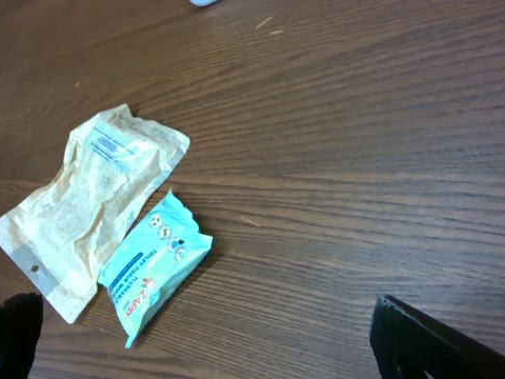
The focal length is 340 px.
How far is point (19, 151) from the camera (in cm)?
53.4
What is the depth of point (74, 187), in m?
0.38
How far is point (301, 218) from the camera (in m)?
0.27
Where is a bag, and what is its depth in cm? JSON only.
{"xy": [163, 247], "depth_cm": 29.9}
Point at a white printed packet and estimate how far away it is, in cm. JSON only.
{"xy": [58, 233], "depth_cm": 38.3}
